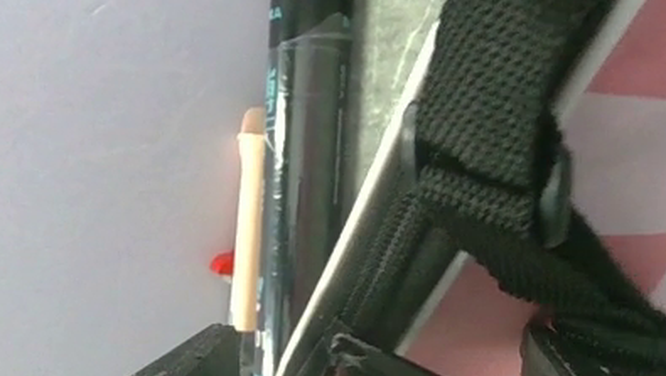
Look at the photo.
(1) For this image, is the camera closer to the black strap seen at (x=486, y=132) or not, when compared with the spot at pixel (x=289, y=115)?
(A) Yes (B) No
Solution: (A) Yes
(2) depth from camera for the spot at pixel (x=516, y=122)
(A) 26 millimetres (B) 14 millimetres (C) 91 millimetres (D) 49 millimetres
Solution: (C) 91 millimetres
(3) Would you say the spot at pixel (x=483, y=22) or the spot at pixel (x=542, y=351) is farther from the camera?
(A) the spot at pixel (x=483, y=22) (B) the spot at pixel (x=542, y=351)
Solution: (B) the spot at pixel (x=542, y=351)
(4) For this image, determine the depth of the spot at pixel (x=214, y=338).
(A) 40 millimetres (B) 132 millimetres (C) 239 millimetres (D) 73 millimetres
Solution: (B) 132 millimetres
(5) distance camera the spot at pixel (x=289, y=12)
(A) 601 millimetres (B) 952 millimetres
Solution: (A) 601 millimetres
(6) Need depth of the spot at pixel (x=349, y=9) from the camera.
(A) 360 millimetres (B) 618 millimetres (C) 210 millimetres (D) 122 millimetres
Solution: (B) 618 millimetres
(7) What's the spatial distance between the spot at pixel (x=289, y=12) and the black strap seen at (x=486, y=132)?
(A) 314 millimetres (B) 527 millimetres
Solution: (B) 527 millimetres
